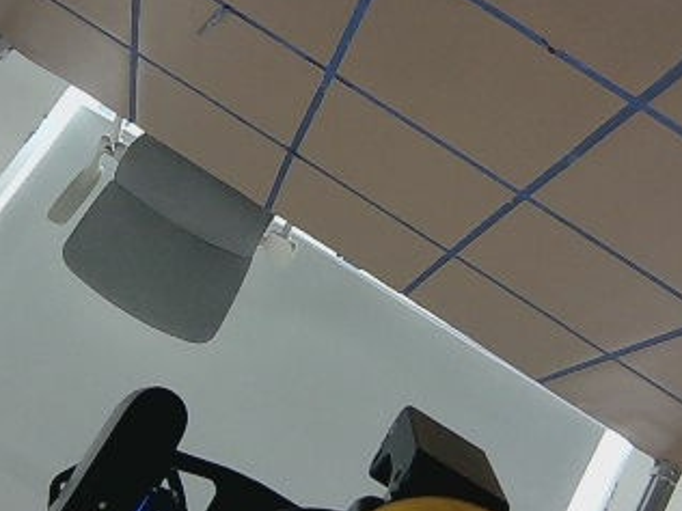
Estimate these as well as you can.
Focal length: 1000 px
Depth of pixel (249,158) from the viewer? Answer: ~136 cm
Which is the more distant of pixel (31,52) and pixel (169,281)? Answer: Pixel (169,281)
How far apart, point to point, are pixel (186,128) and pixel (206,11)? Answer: ~33 cm
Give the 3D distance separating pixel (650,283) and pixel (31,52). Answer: ~92 cm
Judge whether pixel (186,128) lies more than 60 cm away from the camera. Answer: Yep
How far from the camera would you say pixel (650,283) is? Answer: ~108 cm
